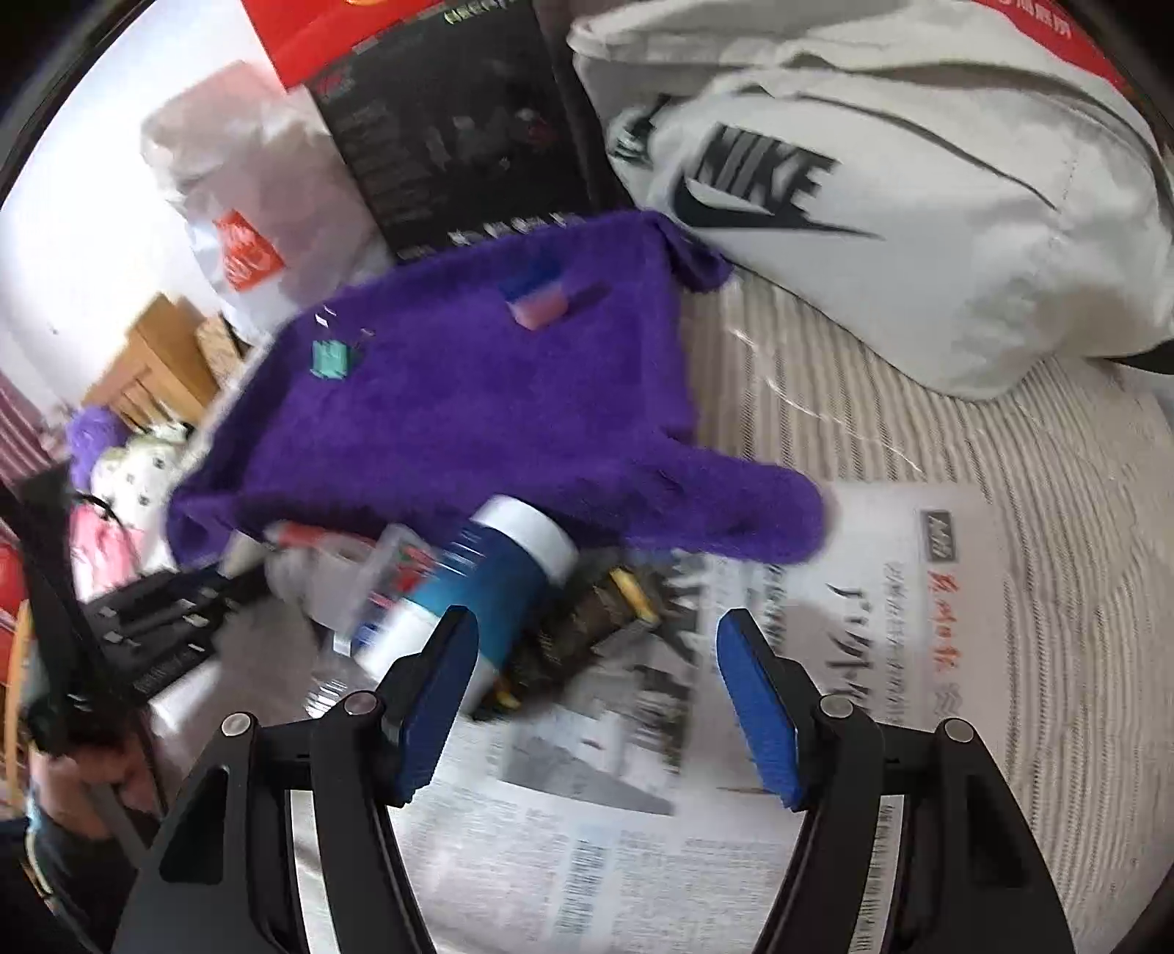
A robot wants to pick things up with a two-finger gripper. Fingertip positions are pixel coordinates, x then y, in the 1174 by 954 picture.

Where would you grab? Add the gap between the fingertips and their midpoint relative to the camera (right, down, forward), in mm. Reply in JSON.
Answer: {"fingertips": [[501, 322], [583, 296]], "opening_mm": 50, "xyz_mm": [-32, -111, 245]}

